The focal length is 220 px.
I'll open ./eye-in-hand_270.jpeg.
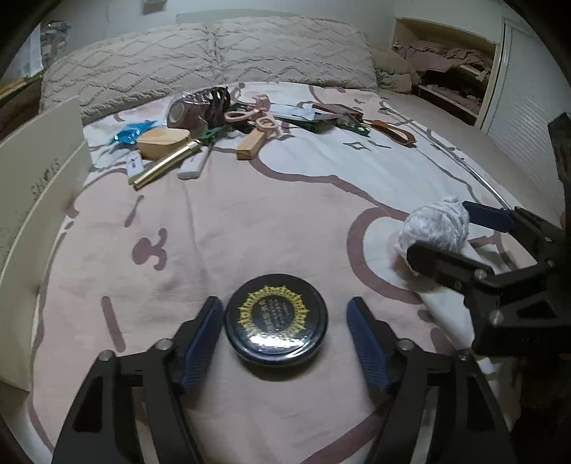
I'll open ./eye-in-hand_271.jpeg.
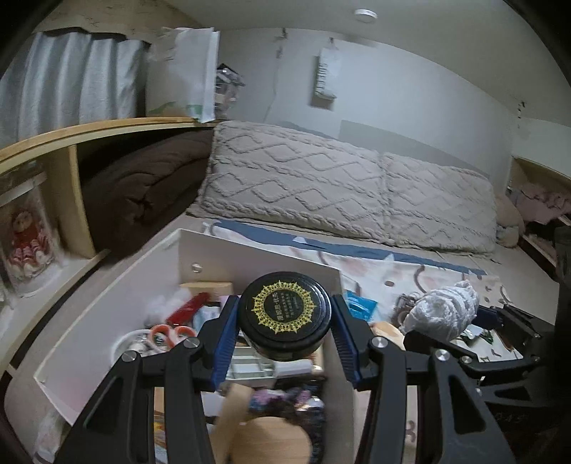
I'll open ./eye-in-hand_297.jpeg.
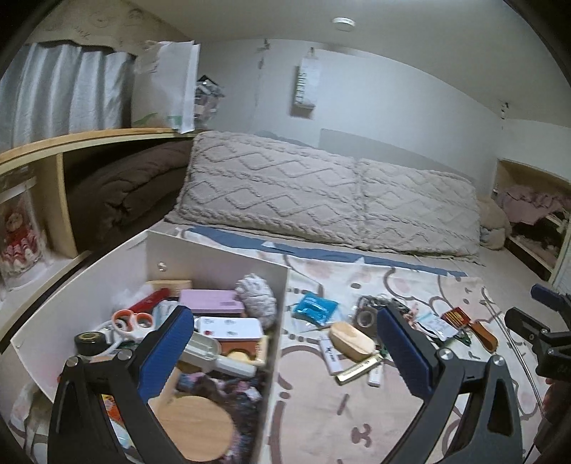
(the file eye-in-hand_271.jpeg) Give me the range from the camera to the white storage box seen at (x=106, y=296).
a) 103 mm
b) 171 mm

b)

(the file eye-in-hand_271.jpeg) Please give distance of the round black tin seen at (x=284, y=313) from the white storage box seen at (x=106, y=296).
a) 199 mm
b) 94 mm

a)

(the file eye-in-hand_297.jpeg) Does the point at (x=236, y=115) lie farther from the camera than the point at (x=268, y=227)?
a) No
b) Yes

b)

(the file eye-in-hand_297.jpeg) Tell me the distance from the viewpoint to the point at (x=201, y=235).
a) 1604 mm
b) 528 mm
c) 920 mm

b)

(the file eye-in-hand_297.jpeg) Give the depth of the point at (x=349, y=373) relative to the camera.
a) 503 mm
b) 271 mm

b)

